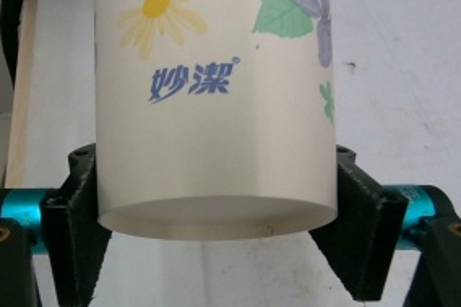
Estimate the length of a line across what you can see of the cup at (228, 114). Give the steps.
Physical size ≈ 5.5 cm
Edge pixels: (96, 117), (333, 113)
Size in pixels = sqrt((333 - 96)^2 + (117 - 113)^2) = 237 px
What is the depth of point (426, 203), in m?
0.079
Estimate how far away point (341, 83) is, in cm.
28.2
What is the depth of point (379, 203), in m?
0.075
